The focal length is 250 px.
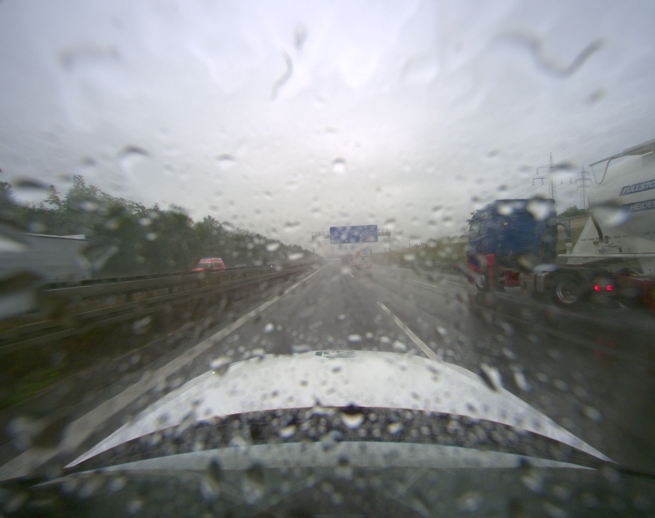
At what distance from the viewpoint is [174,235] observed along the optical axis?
46.6m

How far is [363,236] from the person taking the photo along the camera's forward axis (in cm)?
6673

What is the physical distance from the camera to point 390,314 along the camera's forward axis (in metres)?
6.45

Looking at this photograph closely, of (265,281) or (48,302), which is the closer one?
(48,302)

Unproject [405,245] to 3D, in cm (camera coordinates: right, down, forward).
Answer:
(1939, -303, 6497)

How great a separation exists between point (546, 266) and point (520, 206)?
7.97ft

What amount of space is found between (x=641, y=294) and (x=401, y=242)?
61305 millimetres

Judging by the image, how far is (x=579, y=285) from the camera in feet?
20.7

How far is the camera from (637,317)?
521cm

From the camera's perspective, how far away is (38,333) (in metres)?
3.43

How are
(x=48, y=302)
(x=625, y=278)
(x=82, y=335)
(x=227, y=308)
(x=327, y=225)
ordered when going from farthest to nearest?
(x=327, y=225) > (x=227, y=308) > (x=625, y=278) > (x=82, y=335) > (x=48, y=302)

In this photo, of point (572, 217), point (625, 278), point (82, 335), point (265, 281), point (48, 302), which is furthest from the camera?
point (265, 281)

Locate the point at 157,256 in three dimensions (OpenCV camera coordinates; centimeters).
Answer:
(-2802, -17, 3940)

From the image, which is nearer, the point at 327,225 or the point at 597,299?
the point at 597,299

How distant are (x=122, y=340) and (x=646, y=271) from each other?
470 inches

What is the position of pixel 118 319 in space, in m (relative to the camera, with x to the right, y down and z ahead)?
(-3.98, 1.14, 4.56)

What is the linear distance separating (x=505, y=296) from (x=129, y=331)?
1106 centimetres

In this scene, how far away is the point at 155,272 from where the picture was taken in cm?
3874

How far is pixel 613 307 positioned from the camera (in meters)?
5.40

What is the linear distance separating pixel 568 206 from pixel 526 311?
13.6 feet

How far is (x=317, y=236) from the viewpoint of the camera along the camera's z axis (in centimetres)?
6673

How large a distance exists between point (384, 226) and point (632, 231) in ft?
200

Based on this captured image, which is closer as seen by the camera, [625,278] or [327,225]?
[625,278]
